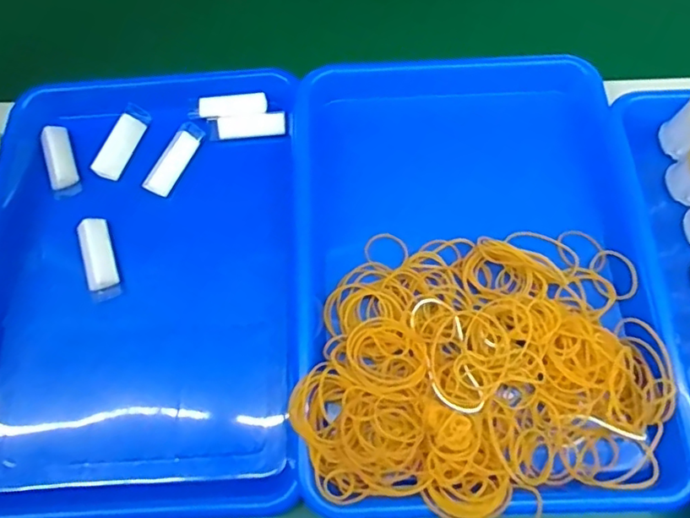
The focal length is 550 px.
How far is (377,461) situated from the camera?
0.349 meters

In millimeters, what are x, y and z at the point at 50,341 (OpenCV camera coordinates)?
(-215, 59, 409)

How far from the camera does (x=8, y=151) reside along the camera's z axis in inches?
17.69

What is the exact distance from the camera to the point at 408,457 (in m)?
0.349

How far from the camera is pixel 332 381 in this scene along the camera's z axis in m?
0.369

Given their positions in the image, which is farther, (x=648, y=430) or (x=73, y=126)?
(x=73, y=126)

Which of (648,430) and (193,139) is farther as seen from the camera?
(193,139)

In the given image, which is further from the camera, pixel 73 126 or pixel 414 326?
pixel 73 126

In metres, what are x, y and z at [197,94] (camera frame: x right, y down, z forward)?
(-0.124, -0.138, 0.450)

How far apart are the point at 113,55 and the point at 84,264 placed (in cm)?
48.4

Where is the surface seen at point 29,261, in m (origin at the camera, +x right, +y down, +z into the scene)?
(-0.244, 0.001, 0.428)

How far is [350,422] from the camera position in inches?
14.09

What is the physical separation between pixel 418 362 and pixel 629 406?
0.462 ft

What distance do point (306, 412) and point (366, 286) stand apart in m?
0.099

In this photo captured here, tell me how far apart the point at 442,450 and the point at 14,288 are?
0.329 metres

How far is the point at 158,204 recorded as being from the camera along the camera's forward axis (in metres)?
0.445

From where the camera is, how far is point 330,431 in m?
0.357

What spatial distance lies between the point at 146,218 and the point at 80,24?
0.434 metres

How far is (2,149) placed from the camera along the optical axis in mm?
447

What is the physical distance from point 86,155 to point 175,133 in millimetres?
74

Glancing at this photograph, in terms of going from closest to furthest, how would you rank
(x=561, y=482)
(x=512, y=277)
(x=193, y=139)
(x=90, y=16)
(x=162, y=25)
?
(x=561, y=482) → (x=512, y=277) → (x=193, y=139) → (x=90, y=16) → (x=162, y=25)

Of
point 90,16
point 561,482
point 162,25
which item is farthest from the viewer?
point 162,25

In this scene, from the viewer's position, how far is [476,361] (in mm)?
365
